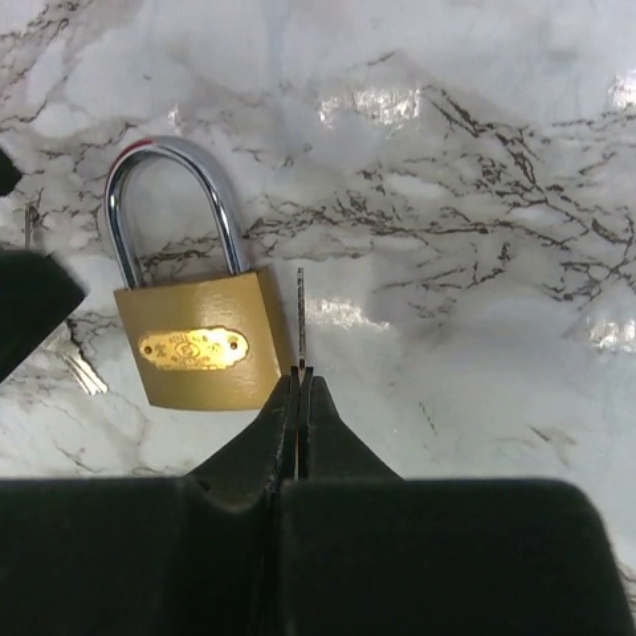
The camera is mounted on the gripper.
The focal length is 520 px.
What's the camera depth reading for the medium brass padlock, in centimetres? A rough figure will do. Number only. 19
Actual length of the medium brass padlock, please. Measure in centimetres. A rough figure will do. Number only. 10
